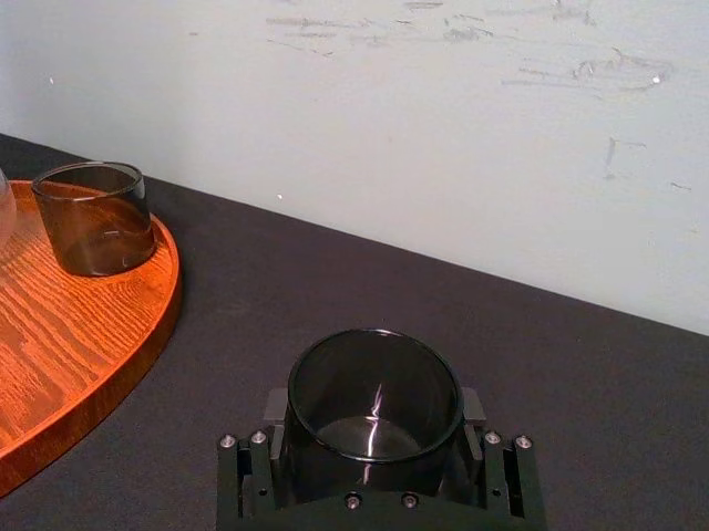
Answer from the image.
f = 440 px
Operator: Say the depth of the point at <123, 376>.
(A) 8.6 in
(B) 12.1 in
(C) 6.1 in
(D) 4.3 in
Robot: A
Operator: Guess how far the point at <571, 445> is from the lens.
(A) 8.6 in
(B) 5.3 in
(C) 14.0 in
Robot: A
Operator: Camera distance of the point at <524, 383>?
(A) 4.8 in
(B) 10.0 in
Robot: B
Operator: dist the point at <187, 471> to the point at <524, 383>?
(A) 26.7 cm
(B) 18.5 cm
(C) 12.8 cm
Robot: B
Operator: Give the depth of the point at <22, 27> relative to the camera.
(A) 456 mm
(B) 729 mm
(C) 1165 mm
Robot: A
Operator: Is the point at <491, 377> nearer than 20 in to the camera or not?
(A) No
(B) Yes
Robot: B
